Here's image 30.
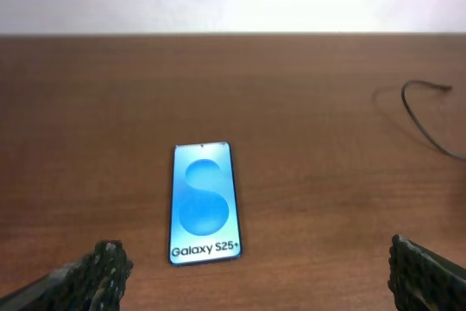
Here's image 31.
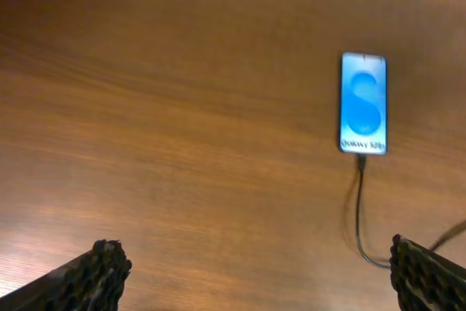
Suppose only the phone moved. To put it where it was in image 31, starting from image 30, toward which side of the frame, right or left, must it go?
right
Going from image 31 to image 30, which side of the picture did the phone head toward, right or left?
left
